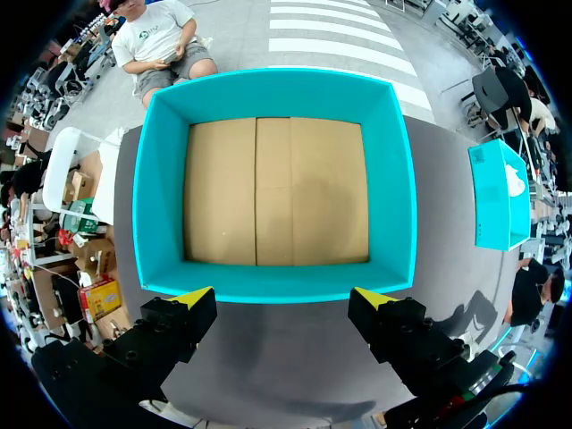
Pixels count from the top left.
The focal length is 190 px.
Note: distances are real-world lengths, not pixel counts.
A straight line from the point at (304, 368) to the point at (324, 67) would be 67 inches long.
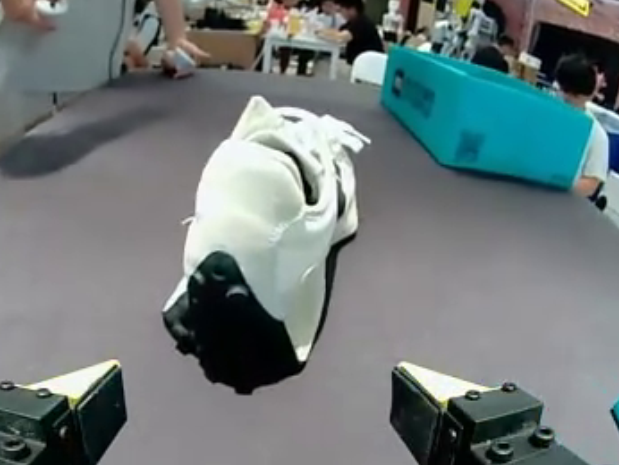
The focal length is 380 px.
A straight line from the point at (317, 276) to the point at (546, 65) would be 258 inches long.
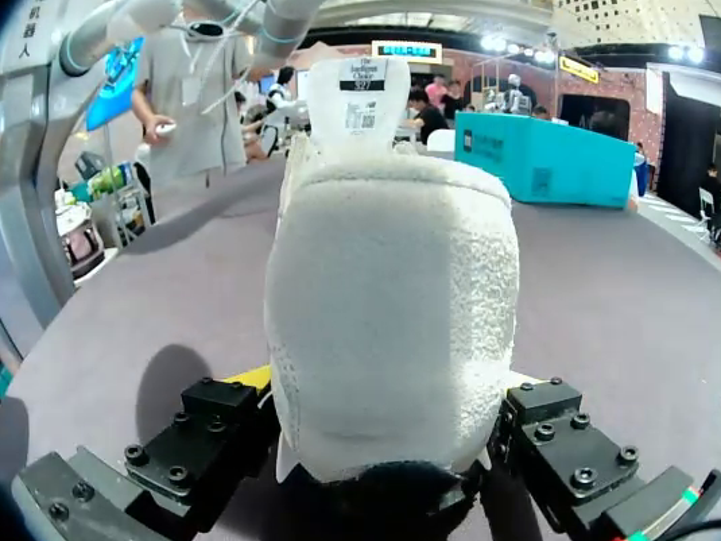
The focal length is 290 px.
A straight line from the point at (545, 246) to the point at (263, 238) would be 13 inches long.
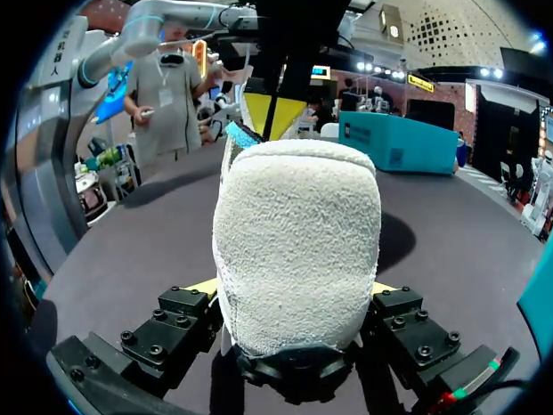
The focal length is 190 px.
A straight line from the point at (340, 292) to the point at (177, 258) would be 7 inches long.
